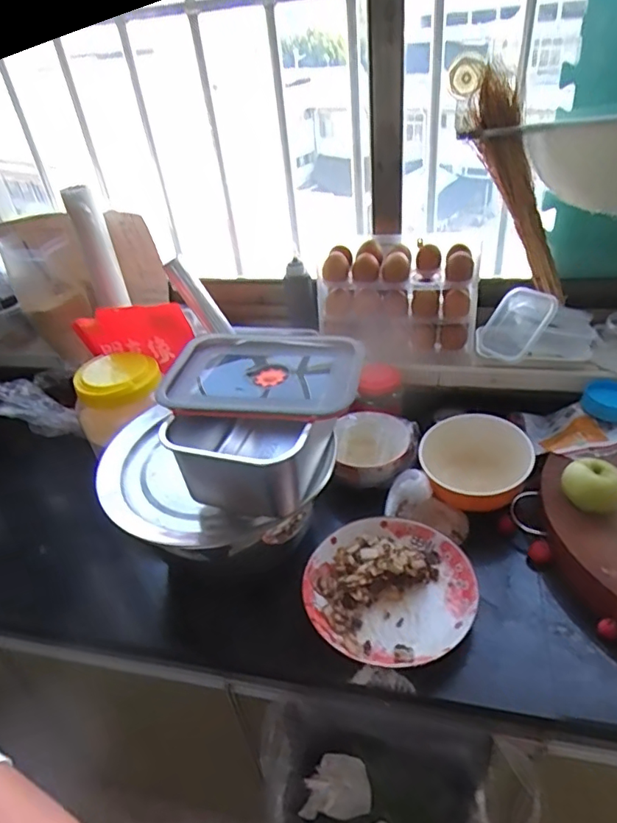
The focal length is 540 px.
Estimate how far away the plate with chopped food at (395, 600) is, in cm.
64.5
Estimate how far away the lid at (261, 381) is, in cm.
61.6
